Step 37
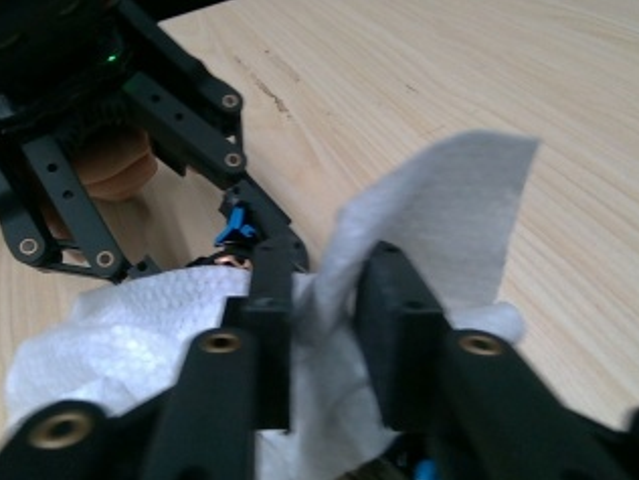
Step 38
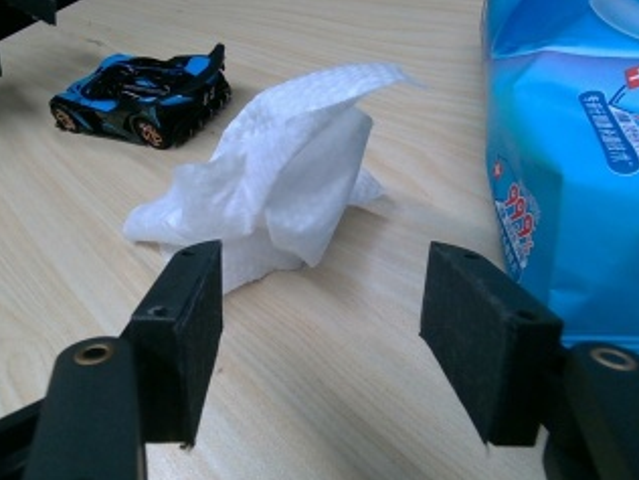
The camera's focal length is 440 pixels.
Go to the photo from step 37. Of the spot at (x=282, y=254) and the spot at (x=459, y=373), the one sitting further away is the spot at (x=282, y=254).
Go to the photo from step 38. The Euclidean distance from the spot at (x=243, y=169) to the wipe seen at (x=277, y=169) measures 0.016 m.
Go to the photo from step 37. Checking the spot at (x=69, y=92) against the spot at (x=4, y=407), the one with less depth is the spot at (x=69, y=92).
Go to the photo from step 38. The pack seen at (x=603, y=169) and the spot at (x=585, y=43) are 0.057 m apart.
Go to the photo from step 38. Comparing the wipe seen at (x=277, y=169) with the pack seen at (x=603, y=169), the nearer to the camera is the pack.
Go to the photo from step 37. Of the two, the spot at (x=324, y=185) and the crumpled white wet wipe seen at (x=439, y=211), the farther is the spot at (x=324, y=185).
